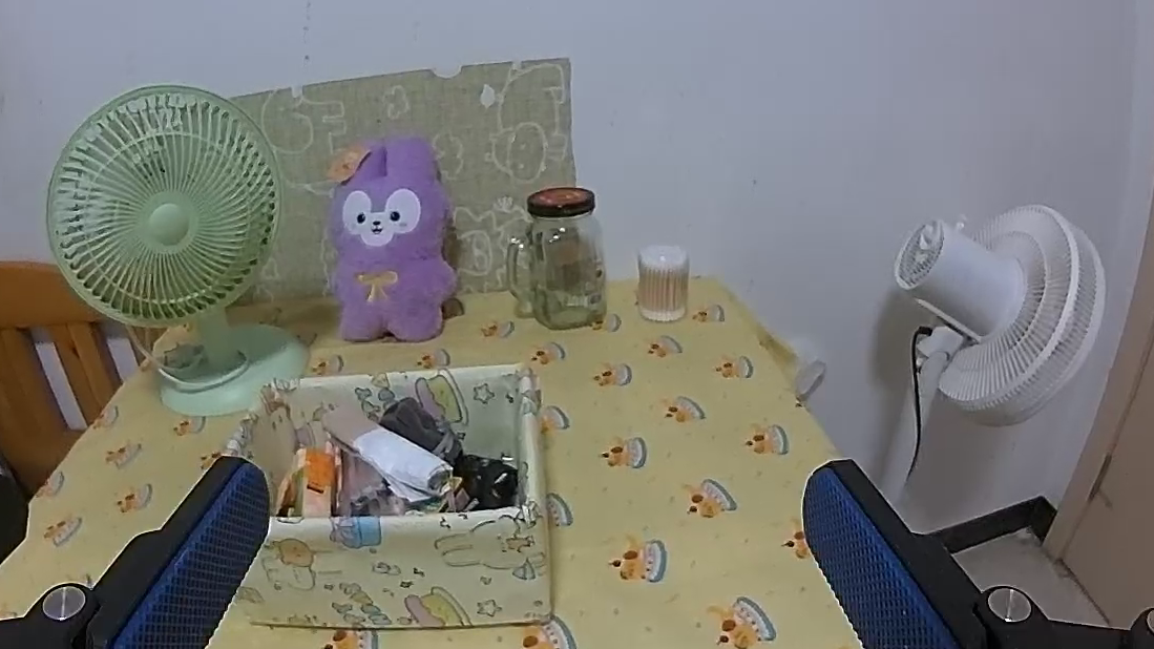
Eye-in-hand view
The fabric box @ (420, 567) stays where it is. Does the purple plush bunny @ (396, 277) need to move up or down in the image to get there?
down
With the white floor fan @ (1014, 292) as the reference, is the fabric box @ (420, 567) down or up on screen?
down
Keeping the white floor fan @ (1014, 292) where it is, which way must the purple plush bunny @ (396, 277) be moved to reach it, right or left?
right
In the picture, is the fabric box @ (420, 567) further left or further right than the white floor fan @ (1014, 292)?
left
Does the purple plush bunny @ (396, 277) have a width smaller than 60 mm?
nope
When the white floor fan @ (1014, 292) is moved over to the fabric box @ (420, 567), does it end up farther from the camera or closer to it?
closer
